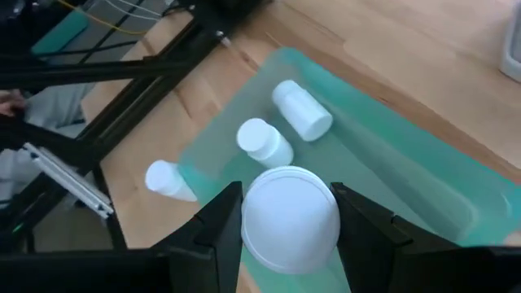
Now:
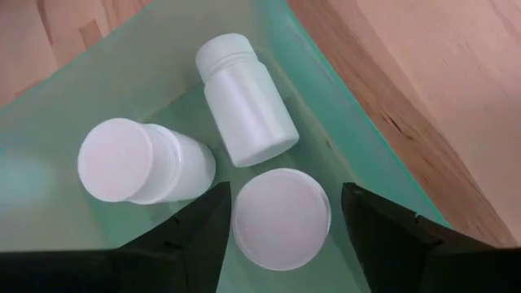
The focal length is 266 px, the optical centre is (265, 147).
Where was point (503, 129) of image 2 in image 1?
[444, 83]
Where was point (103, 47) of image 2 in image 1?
[219, 112]
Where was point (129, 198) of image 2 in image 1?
[262, 149]
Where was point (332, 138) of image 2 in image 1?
[352, 117]
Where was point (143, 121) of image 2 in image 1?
hidden
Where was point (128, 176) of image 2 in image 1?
[260, 139]
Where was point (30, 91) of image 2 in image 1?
[185, 146]
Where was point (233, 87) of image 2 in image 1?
[293, 102]
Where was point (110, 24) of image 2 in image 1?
[220, 101]
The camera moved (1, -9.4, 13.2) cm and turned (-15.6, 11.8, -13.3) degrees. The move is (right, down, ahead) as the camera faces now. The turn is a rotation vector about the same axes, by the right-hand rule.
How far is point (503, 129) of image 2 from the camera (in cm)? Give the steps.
In image 1: (444, 83)
Lens distortion: small
Without the rotation = (444, 83) rotated by (15.6, -11.8, 13.3) degrees = (401, 50)
Shift in x = 401 - 503 = -102 px
Pixels from centre = 401 - 265 = 136 px
Depth = (focal length * move right - pixels from centre * move ahead) / shift = (266 * 1 - 136 * 13.2) / (-102) = (266 - 1795.2) / (-102) = -1529.2 / (-102) = 15.0 cm
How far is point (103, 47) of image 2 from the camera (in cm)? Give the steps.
In image 1: (219, 112)
Lens distortion: small
Without the rotation = (219, 112) rotated by (15.6, -11.8, 13.3) degrees = (173, 11)
Shift in x = 173 - 103 = 70 px
Pixels from centre = 173 - 265 = -92 px
Depth = (focal length * move right - pixels from centre * move ahead) / shift = (266 * 1 - (-92) * 13.2) / 70 = (266 - (-1214.4)) / 70 = 1480.4 / 70 = 21.1 cm
